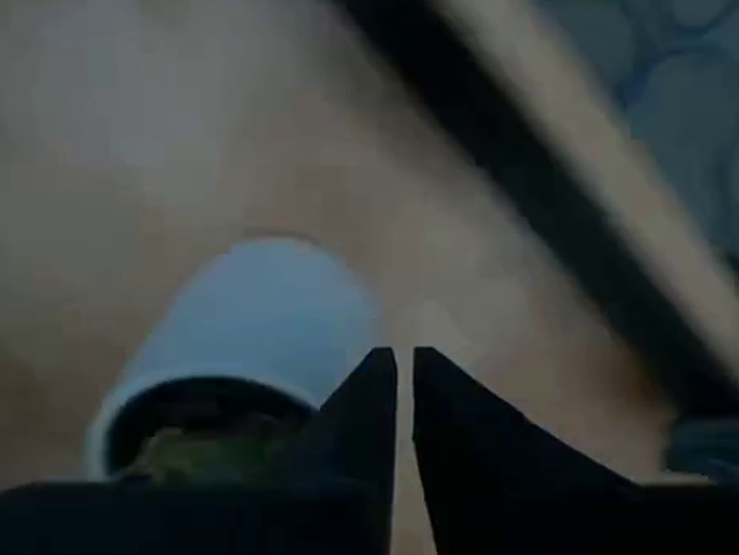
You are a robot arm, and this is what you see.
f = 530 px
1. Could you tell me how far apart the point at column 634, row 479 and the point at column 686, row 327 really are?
They're about 81 millimeters apart.
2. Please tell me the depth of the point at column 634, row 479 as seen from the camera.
Roughly 220 millimeters from the viewpoint.
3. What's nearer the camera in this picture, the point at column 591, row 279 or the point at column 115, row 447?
That would be the point at column 115, row 447.
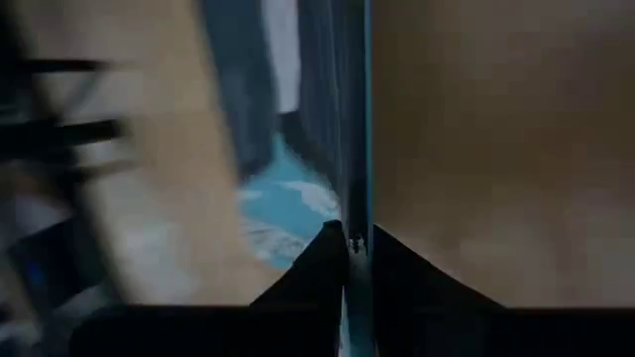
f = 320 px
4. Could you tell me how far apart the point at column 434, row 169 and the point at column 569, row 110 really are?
They're about 52 millimeters apart.
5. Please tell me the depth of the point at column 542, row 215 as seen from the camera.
Roughly 123 millimeters from the viewpoint.
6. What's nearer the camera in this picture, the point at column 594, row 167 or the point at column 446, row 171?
That would be the point at column 594, row 167.
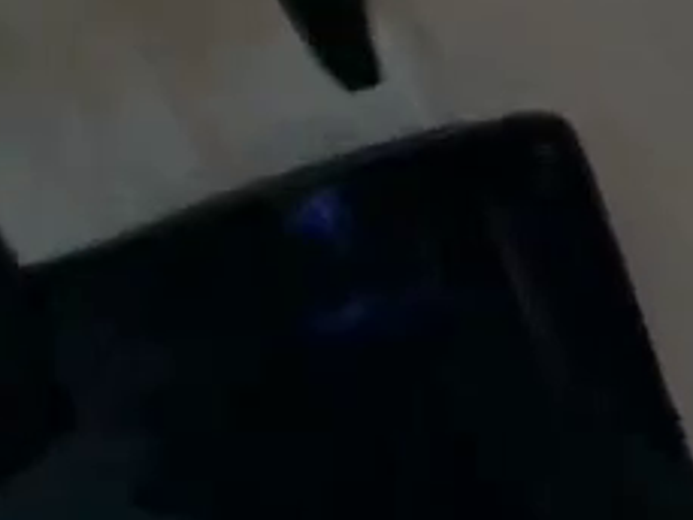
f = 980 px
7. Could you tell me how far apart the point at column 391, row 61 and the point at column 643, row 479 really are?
They're about 115 millimeters apart.
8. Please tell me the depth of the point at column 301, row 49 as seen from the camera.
Roughly 174 millimeters from the viewpoint.
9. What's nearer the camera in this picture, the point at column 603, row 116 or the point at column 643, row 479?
That would be the point at column 643, row 479.
